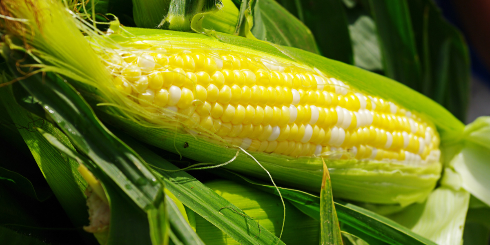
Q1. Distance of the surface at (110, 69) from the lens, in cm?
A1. Close to 14.2 centimeters.

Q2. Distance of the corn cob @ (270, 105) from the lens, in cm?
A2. Close to 17.1 centimeters.

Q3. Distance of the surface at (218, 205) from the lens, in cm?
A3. Close to 15.9 centimeters.

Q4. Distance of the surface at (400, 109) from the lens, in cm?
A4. Close to 23.4 centimeters.

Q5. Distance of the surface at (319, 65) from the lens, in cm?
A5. Close to 20.4 centimeters.

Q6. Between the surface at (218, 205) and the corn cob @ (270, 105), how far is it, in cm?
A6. Roughly 5.5 centimeters in a straight line.

